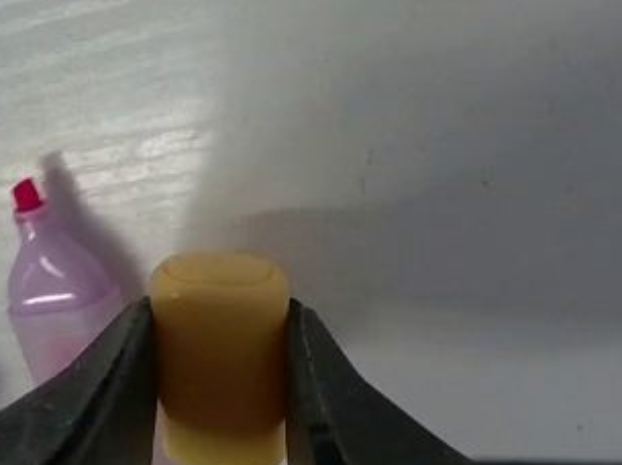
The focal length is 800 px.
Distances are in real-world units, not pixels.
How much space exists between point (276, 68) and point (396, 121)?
2.4cm

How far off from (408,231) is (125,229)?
0.183 ft

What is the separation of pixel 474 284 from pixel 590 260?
22 mm

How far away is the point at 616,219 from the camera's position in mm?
150

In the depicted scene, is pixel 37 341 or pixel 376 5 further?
pixel 37 341

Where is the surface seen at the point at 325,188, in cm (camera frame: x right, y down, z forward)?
(0.2, -0.8, 15.2)

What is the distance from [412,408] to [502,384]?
0.019 m

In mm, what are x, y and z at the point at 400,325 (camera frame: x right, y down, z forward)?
(18, 19, 163)

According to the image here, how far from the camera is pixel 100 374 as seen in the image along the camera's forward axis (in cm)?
10.6

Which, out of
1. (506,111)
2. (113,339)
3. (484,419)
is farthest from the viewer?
(484,419)

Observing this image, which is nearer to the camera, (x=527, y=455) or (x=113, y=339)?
(x=113, y=339)

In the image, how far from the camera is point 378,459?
8.0 cm

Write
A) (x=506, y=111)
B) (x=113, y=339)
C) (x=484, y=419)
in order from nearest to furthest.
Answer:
(x=113, y=339)
(x=506, y=111)
(x=484, y=419)

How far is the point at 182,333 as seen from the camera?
0.436ft

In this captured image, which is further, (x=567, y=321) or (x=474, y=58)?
(x=567, y=321)

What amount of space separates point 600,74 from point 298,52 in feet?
0.169

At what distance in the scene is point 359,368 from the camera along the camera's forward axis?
0.168m

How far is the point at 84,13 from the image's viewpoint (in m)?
0.141

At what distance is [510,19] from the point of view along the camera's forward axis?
137 mm

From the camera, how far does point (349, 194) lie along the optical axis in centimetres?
15.2

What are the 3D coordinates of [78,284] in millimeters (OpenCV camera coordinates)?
(-46, 10, 155)

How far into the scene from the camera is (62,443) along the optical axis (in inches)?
3.27

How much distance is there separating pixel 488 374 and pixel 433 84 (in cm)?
6.2
